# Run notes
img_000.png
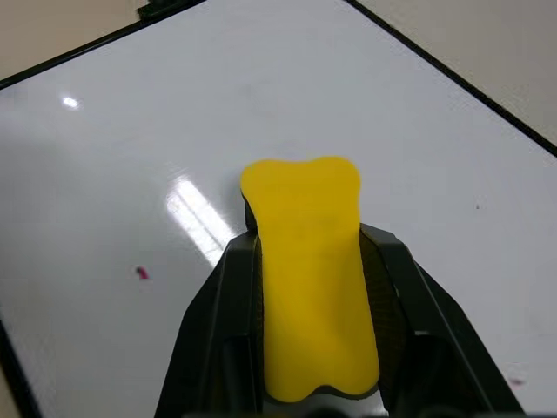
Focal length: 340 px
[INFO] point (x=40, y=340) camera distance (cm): 9
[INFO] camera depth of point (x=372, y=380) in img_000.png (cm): 8
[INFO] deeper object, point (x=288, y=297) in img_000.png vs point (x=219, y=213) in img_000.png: point (x=219, y=213) in img_000.png
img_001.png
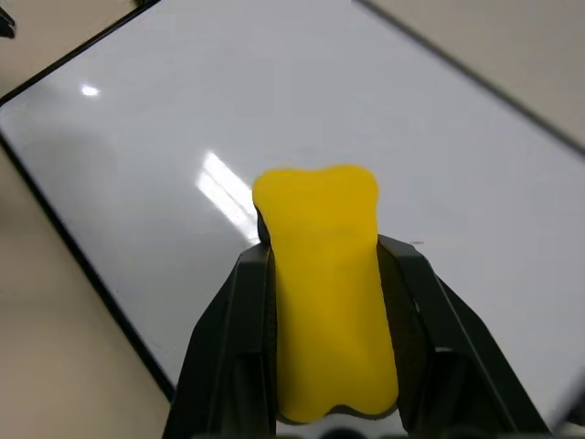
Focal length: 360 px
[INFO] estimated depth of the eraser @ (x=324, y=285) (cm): 9
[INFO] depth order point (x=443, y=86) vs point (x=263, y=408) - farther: point (x=443, y=86)
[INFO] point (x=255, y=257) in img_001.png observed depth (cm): 9
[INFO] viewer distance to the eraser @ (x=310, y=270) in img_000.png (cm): 9
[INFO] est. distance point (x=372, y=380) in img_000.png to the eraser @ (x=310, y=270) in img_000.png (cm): 3
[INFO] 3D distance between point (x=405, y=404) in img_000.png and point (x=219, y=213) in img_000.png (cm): 7
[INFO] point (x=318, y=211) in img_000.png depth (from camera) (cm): 10
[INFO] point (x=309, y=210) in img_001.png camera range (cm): 10
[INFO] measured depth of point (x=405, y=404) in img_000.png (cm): 7
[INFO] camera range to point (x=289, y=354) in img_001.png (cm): 8
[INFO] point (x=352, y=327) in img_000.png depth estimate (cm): 8
